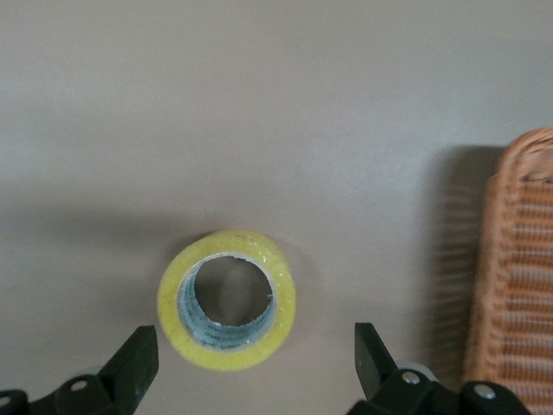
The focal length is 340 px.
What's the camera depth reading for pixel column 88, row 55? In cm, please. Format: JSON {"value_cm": 28.5}
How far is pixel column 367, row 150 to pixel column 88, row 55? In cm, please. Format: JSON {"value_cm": 25.3}
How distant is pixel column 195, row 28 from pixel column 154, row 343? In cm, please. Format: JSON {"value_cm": 25.6}
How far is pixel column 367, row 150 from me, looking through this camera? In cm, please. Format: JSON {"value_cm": 29.3}
